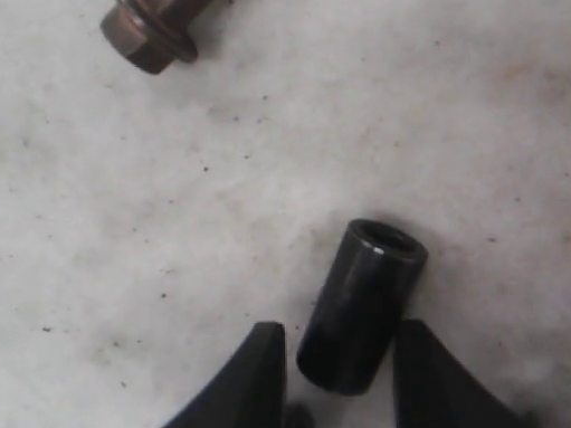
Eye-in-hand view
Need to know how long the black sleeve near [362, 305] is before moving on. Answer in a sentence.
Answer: Measured end to end, the black sleeve near [362, 305] is approximately 3.6 cm.
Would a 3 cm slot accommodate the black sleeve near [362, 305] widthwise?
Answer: Yes.
